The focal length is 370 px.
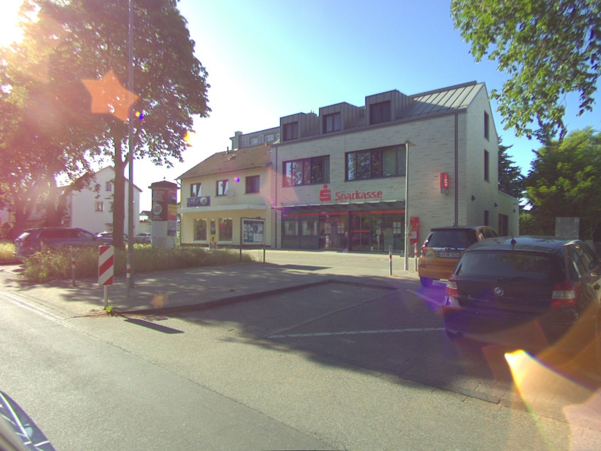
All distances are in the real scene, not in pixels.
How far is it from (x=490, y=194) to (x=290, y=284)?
1836 centimetres

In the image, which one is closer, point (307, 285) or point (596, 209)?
point (307, 285)

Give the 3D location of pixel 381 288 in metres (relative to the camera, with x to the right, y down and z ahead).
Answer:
(2.14, 1.63, 9.88)

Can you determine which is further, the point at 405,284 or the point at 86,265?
the point at 86,265

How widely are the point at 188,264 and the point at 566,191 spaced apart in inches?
654

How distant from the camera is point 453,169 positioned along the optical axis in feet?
64.2

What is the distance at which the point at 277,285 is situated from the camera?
10.3 metres

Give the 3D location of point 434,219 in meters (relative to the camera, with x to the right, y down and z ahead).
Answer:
(7.25, -0.31, 20.21)

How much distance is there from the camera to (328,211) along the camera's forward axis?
80.2ft

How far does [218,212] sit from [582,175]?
75.7 feet

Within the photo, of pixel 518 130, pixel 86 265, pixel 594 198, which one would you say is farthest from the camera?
pixel 594 198

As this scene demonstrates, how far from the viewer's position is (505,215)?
27.8 m

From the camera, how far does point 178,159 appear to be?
1739cm

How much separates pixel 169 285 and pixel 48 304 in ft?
10.2

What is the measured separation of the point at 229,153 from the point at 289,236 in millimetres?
13736

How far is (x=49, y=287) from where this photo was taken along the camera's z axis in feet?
35.6

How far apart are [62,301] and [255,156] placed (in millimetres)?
23898

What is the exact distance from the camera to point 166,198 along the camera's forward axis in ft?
66.9

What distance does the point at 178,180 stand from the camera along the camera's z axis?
112 ft

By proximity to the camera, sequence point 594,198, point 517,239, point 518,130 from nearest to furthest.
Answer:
point 517,239 < point 518,130 < point 594,198

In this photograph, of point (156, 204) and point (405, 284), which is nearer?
point (405, 284)

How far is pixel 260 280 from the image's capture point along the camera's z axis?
11602mm

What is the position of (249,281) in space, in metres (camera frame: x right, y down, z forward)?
(-1.55, 1.65, 11.38)
